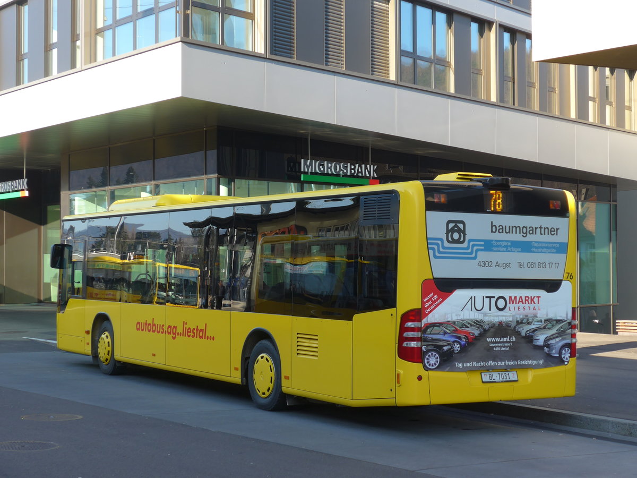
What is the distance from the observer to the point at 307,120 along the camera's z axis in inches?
757

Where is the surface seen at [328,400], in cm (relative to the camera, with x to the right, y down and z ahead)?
(11, 180, 933)

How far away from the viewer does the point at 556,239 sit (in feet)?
31.5

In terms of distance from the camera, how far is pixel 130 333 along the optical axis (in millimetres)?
13578

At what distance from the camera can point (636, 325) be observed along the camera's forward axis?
28234 mm

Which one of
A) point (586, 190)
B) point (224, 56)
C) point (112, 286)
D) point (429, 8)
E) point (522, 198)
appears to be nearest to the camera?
point (522, 198)

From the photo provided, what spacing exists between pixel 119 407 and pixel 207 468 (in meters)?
3.71

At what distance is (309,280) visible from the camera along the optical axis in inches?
387

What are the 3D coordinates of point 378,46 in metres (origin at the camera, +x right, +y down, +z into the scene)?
(1.54, -4.91, 21.38)

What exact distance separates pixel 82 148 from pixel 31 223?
419 inches

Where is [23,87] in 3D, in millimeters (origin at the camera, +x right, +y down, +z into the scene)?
(-7541, -3876, 21438)

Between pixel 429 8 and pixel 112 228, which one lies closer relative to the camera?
pixel 112 228

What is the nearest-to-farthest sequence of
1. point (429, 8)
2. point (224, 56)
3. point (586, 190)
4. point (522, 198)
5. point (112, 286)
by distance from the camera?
point (522, 198)
point (112, 286)
point (224, 56)
point (429, 8)
point (586, 190)

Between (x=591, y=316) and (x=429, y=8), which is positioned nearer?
(x=429, y=8)

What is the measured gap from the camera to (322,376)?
31.1 ft

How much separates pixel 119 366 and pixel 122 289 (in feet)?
4.29

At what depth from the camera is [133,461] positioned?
7.24 m

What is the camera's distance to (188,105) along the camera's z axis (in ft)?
58.9

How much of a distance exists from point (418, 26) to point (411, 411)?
14445mm

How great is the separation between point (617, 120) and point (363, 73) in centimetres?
1298

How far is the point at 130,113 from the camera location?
18906mm

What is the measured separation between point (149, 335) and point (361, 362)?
5.14m

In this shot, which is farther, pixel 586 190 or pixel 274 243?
pixel 586 190
